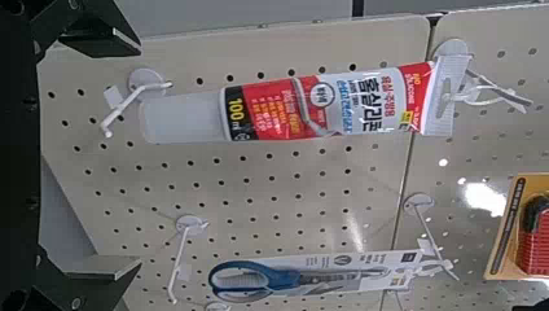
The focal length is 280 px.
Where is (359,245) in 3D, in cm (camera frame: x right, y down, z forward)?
(11.3, 11.8, 38.2)

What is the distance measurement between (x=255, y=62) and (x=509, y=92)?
195 millimetres

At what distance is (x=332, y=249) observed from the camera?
382 millimetres

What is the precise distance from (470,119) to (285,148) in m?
0.198

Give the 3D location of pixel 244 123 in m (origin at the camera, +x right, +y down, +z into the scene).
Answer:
(-0.020, -0.022, 0.175)

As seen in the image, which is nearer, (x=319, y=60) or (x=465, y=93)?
(x=465, y=93)

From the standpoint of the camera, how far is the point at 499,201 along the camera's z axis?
1.157 feet

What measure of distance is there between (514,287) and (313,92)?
1.689 ft

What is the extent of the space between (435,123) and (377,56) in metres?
0.098

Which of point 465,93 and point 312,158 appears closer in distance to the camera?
point 465,93

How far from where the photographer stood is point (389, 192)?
0.339 metres

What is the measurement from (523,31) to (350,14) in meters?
0.156

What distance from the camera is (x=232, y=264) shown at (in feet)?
0.837

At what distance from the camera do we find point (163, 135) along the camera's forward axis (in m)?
0.179

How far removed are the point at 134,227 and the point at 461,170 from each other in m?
0.401

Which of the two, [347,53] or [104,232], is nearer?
[347,53]

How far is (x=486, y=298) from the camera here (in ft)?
1.507

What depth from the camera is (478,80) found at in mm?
214

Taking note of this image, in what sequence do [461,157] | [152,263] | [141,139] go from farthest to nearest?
1. [152,263]
2. [461,157]
3. [141,139]

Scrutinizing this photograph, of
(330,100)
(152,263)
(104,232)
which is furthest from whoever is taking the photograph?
(152,263)

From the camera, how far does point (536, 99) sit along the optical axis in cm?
28.7

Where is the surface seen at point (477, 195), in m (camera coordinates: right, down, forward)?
(0.249, 0.045, 0.346)

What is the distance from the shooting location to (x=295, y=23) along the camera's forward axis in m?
0.253
